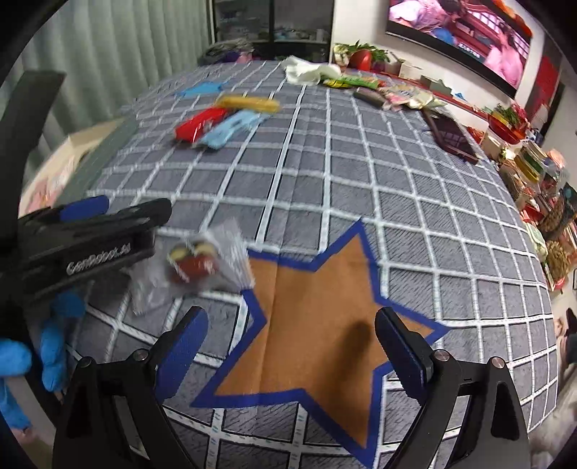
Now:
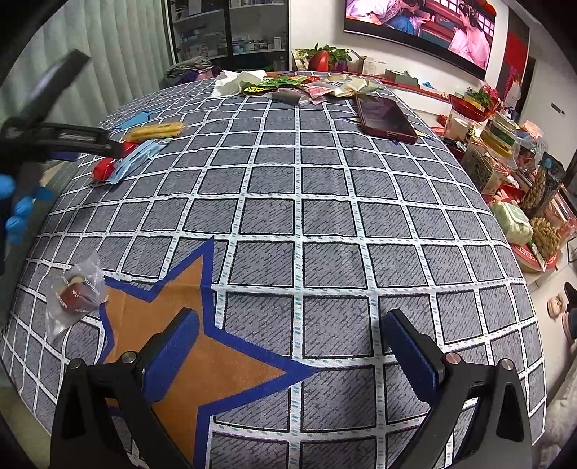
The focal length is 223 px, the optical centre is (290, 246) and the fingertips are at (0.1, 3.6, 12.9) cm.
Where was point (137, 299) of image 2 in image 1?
[295, 270]
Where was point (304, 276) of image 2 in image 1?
[436, 260]
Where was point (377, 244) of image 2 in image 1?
[469, 243]
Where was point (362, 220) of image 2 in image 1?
[458, 224]
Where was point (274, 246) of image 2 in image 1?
[411, 234]
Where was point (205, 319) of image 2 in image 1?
[373, 290]
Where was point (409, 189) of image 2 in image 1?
[480, 204]
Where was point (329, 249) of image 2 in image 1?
[445, 242]
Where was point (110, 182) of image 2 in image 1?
[208, 145]
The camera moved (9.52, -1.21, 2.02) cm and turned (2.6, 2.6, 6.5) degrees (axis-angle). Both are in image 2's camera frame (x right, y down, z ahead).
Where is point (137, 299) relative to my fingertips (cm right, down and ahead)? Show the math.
Match in image 1: (295, 270)
Lens distortion: too large to triangulate
Depth ≈ 11.3 cm
Right of the camera ≈ -9.7 cm
Down from the camera ≈ 3.4 cm
From the fingertips = (right, down, depth) - fingertips = (-9.7, 3.4, 11.3) - (0.1, 3.6, 12.9) = (-9.8, -0.2, -1.6) cm
If I closed now, would that point be between the fingertips? no
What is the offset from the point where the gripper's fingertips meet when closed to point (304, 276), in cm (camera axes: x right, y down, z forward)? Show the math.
Match in image 1: (436, 260)
Lens distortion: too large to triangulate
Depth ≈ 12.5 cm
Right of the camera = (x - centre x) · depth / focal length = (304 - 290) · 12.5 / 223 = 0.8 cm
Down from the camera = (y - centre y) · depth / focal length = (276 - 246) · 12.5 / 223 = 1.7 cm
From the fingertips = (right, down, depth) - fingertips = (0.8, 1.7, 12.5) - (0.1, 3.6, 12.9) = (0.7, -1.9, -0.4) cm
If I closed now, would that point be between the fingertips? no
